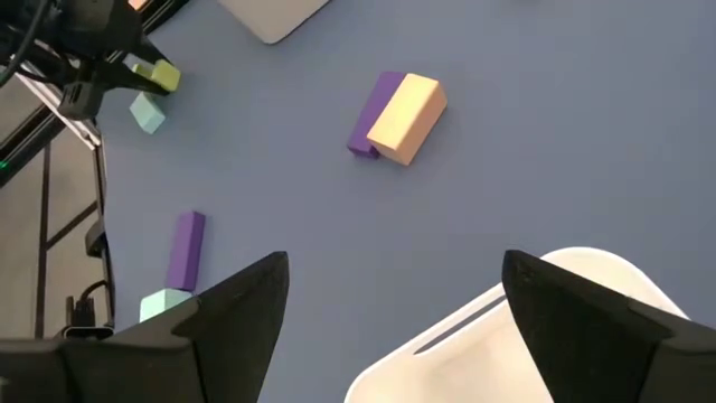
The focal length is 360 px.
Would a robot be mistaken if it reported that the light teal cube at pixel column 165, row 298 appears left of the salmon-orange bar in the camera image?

No

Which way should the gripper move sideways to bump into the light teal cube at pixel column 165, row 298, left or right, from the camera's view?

Left

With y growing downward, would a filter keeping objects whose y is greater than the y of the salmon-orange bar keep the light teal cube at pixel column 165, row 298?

Yes

